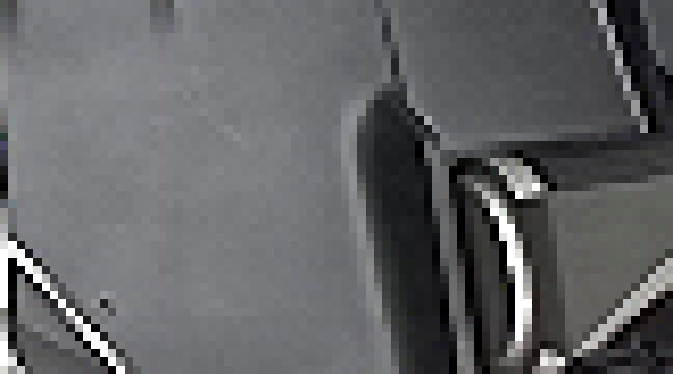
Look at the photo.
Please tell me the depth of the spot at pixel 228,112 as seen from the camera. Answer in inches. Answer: about 17.0 inches
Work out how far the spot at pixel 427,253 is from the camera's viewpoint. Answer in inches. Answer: about 16.0 inches
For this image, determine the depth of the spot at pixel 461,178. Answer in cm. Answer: about 39.5 centimeters
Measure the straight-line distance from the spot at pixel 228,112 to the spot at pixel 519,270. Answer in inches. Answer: about 7.3 inches
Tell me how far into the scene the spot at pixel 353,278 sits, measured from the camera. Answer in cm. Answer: about 41.9 centimeters
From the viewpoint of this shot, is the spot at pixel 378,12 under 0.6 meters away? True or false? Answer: true
